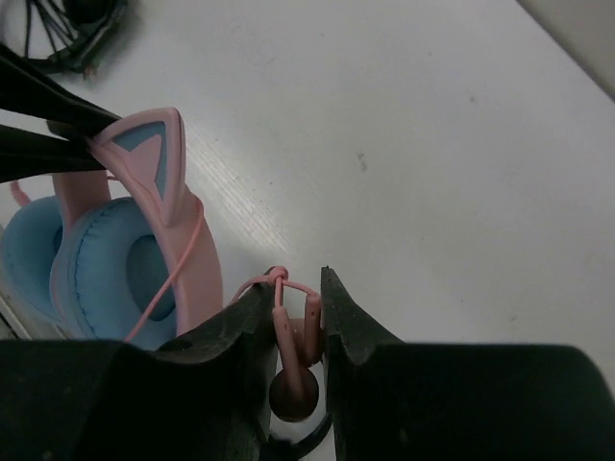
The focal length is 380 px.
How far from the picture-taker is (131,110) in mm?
468

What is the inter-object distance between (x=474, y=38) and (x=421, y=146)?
0.559 ft

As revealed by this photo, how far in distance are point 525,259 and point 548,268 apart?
1.19 inches

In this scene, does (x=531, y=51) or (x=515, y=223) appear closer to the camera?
(x=515, y=223)

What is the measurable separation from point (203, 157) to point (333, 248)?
19.4 centimetres

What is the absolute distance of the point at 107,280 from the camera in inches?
7.24

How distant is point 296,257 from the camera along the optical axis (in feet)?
1.470

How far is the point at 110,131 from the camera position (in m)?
0.169

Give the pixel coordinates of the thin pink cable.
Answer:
(279, 280)

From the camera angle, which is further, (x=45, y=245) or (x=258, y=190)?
(x=258, y=190)

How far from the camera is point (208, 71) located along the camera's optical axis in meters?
0.478

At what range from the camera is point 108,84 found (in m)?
0.472

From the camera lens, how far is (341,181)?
46.3 centimetres

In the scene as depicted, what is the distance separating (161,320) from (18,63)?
0.130 metres

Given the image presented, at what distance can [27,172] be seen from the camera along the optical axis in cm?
15.0

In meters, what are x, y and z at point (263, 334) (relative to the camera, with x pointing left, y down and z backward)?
(0.012, 0.024, -0.084)

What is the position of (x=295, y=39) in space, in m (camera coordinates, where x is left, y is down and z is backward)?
(0.027, -0.245, -0.488)
